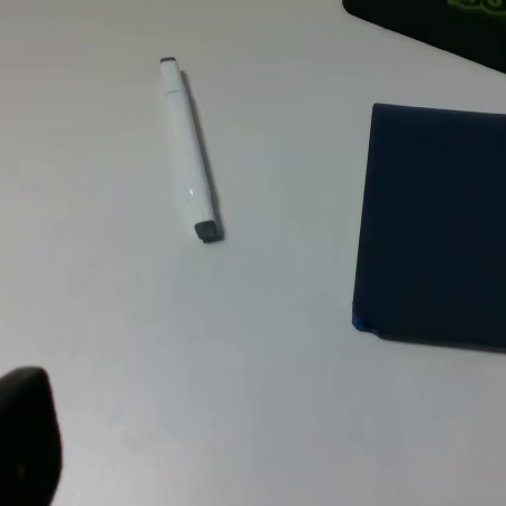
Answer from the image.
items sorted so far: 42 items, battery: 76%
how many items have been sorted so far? 42 items have been sorted so far.
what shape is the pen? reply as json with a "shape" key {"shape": "cylinder"}
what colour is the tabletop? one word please white
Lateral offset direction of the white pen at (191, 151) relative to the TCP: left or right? left
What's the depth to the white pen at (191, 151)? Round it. about 17in
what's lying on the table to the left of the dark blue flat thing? a white pen
